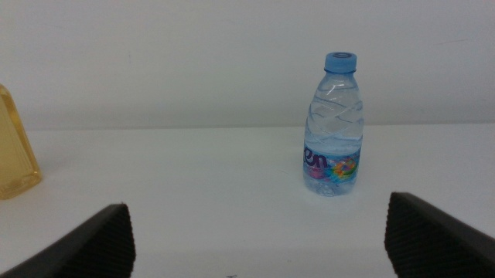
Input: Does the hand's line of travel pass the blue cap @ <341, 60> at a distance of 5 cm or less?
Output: nope
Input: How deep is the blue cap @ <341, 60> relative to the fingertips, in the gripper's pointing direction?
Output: 26.3 cm
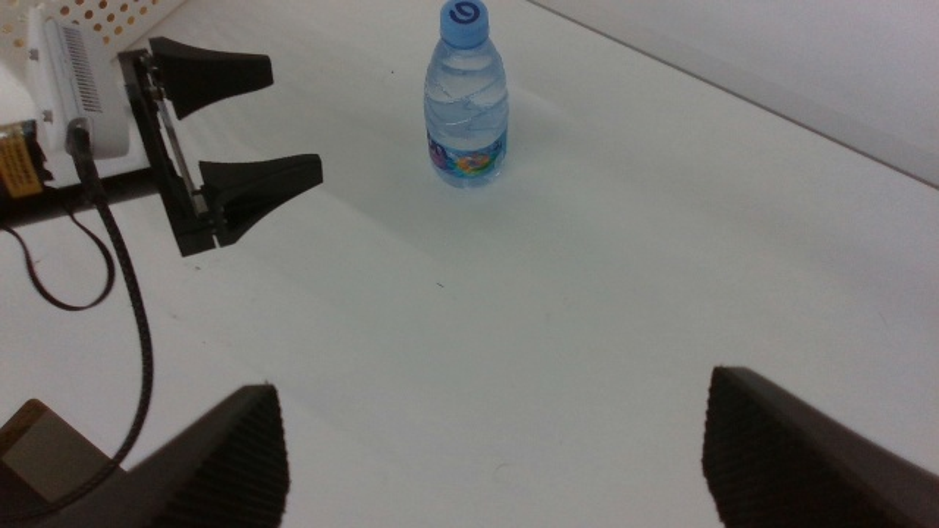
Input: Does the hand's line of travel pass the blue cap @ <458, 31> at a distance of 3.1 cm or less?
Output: nope
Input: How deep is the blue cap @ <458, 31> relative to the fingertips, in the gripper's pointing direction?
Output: 36.7 cm
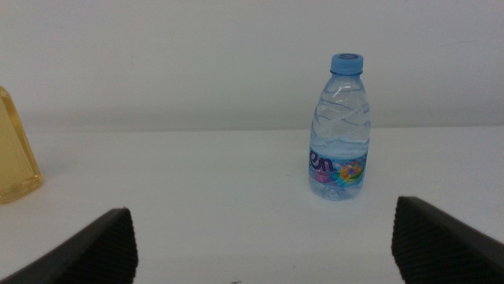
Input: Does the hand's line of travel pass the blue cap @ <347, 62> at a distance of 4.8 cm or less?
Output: nope
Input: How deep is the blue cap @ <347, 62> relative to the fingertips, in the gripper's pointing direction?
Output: 26.2 cm
